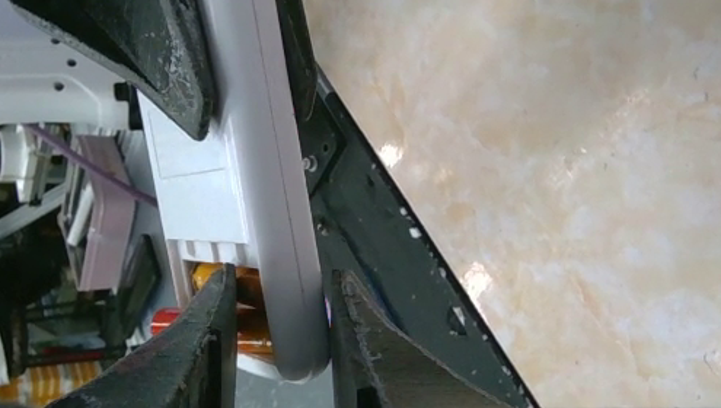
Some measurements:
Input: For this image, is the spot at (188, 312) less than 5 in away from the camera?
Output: Yes
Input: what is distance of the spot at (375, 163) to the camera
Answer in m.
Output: Looks like 0.464 m.
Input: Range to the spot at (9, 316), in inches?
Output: The camera is 106.3 in from the spot at (9, 316).
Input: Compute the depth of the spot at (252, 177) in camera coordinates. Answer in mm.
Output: About 128 mm.
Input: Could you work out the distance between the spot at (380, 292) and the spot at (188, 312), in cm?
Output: Roughly 35.4 cm.
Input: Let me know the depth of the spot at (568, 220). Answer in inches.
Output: About 13.4 in from the camera.
